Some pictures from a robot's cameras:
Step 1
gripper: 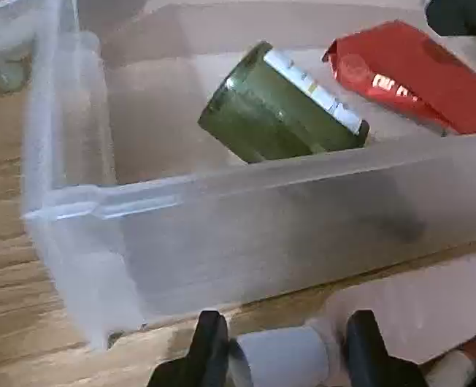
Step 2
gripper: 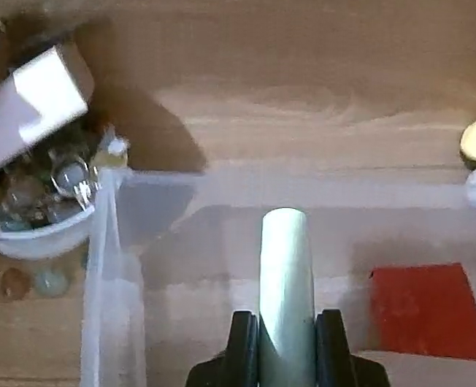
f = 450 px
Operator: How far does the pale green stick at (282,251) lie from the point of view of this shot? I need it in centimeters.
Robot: 13.0 centimeters
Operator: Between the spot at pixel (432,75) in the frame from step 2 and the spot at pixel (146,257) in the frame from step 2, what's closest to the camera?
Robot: the spot at pixel (146,257) in the frame from step 2
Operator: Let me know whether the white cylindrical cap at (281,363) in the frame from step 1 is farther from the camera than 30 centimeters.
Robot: no
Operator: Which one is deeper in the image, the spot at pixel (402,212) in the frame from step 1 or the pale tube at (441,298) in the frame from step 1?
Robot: the pale tube at (441,298) in the frame from step 1
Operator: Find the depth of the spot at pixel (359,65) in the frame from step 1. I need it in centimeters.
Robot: 21.3 centimeters
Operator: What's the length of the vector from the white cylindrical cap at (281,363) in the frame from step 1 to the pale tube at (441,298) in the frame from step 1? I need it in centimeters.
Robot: 7.8 centimeters
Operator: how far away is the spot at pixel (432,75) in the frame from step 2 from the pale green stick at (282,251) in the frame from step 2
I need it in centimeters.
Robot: 25.5 centimeters
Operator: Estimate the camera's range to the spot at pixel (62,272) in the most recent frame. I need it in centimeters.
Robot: 24.1 centimeters
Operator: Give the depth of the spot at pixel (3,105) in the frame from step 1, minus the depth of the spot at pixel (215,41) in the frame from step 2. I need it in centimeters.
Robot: -6.2 centimeters
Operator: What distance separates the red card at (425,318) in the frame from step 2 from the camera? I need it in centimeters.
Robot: 21.4 centimeters
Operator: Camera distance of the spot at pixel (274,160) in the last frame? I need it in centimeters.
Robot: 34.2 centimeters
